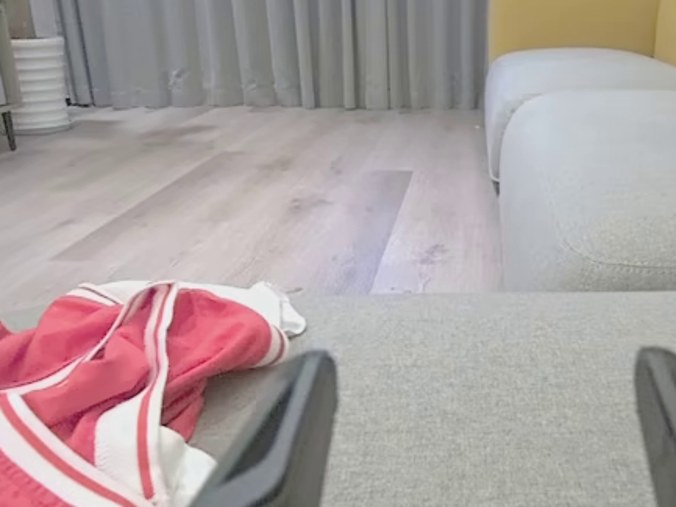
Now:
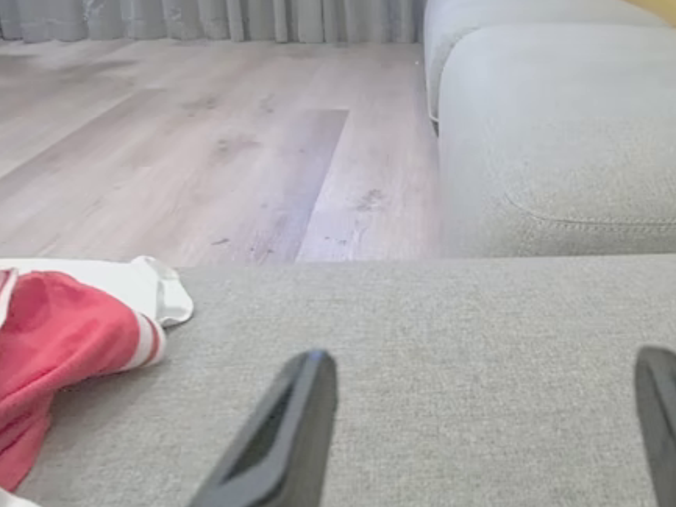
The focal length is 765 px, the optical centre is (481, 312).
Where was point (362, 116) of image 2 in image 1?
[426, 177]
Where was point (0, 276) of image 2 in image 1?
[163, 289]
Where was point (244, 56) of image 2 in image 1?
[315, 122]
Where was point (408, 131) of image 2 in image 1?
[468, 191]
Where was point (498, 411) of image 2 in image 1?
[565, 402]
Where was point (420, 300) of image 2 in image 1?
[496, 320]
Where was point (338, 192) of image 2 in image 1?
[403, 247]
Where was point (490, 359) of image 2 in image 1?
[558, 365]
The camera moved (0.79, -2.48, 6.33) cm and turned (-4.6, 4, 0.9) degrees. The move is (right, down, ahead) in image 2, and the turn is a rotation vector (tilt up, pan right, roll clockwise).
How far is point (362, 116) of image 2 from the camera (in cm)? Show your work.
Match in image 1: (426, 177)
Lens distortion: small
With the camera's turn undone = (426, 177) rotated by (4.6, -4, -0.9) degrees = (368, 113)
Shift in x = 368 - 362 = 6 px, too small to triangulate
Estimated depth ≈ 229.7 cm
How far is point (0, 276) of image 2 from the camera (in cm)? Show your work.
Match in image 1: (163, 289)
Lens distortion: small
With the camera's turn undone = (163, 289) rotated by (4.6, -4, -0.9) degrees = (96, 231)
Shift in x = 96 - 0 = 96 px
Pixels from centre = 96 - 481 = -385 px
Depth = (focal length · move right - pixels from centre · move ahead) / shift = (765 · 0.79 - (-385) · 6.33) / 96 = (604.35 - (-2437.05)) / 96 = 3041.4 / 96 = 31.7 cm
